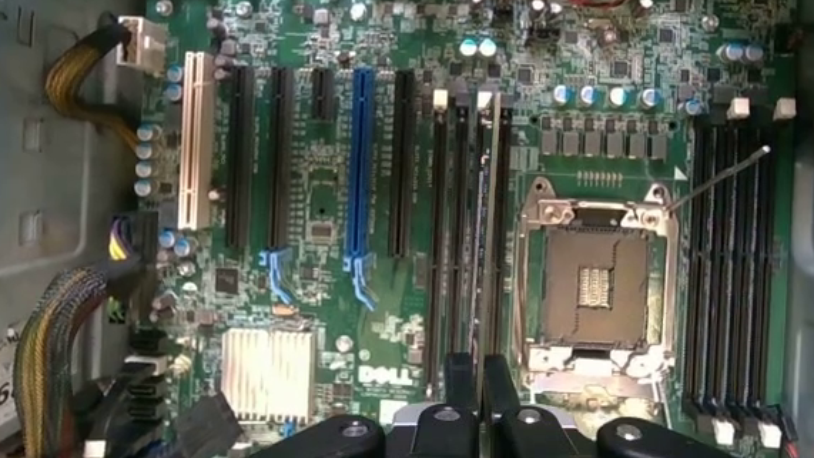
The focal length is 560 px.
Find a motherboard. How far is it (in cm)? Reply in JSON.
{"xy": [395, 180], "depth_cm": 27.3}
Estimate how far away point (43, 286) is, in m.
0.236
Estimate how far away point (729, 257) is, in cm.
26.7
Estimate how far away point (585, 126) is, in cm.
27.3
